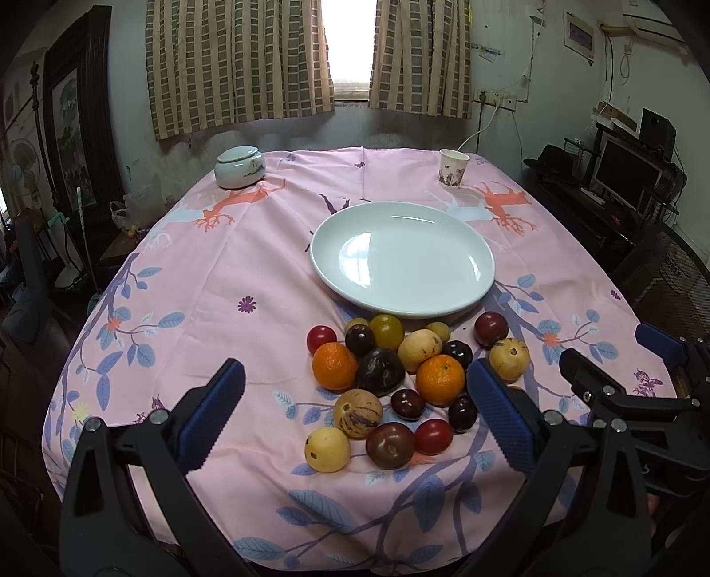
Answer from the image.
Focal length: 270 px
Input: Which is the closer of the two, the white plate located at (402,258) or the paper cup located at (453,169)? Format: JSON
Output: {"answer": "white plate"}
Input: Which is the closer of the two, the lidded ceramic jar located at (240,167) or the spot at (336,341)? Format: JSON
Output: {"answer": "spot at (336,341)"}
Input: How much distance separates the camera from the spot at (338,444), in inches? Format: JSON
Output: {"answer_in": 7.1}
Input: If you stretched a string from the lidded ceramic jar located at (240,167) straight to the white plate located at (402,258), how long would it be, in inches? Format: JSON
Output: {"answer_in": 18.2}
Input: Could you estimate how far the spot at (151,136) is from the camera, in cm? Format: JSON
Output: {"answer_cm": 101.9}
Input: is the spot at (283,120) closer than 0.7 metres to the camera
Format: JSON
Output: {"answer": false}
